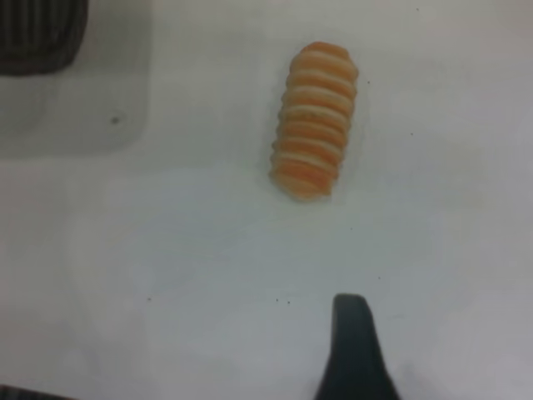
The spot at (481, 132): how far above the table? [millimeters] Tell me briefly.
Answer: Its height is 0mm.
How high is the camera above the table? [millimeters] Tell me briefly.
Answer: It's 426mm up.
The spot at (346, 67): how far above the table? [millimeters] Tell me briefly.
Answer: It's 36mm up.
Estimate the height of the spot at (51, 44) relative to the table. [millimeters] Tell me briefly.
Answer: Its height is 35mm.
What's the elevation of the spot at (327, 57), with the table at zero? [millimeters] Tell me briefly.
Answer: It's 39mm up.
